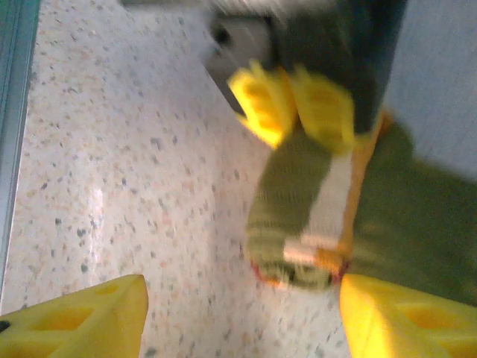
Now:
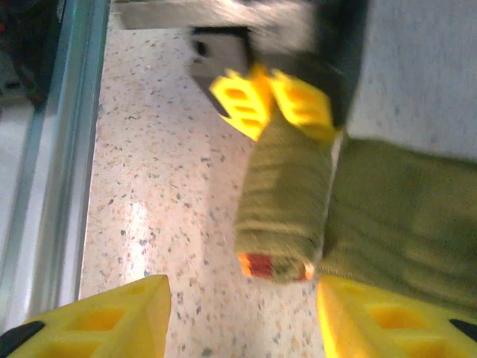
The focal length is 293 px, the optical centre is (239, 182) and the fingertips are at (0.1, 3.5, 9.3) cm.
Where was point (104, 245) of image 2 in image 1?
[35, 235]
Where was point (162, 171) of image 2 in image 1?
[108, 154]
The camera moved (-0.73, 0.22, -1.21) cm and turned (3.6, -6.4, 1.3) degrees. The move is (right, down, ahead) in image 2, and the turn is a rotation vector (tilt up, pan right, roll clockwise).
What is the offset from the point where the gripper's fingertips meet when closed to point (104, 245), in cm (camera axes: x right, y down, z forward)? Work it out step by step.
Same point in image 1: (35, 235)
Lens distortion: small
With the camera's turn undone = (35, 235) rotated by (-3.6, 6.4, -1.3) degrees = (79, 254)
Parallax in x = 79 - 104 = -25 px
Pixels from centre = 79 - 239 = -160 px
Depth = (focal length * move right - pixels from centre * move ahead) / parallax = (293 * (-0.73) - (-160) * (-1.21)) / (-25) = (-213.89 - 193.6) / (-25) = -407.49 / (-25) = 16.3 cm
Right of the camera = (x - centre x) * depth / focal length = (104 - 239) * 16.3 / 293 = -7.5 cm
Down from the camera = (y - centre y) * depth / focal length = (245 - 182) * 16.3 / 293 = 3.5 cm
From the fingertips = (right, down, depth) - fingertips = (-7.5, 3.5, 16.3) - (0.1, 3.5, 9.3) = (-7.6, 0.0, 7.0) cm
Between the fingers? no
